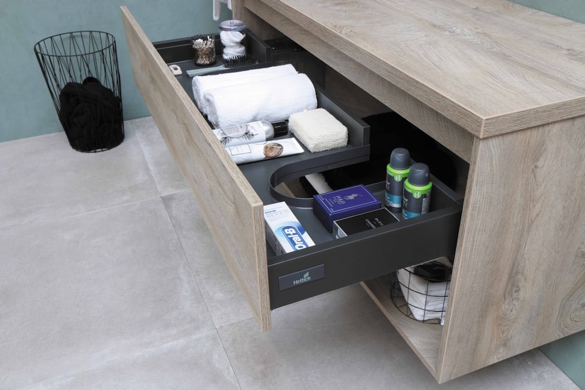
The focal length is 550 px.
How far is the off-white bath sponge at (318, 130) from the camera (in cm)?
111.3
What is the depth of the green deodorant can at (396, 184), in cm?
96.9
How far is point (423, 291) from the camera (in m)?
1.110
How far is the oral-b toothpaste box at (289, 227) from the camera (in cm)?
91.0
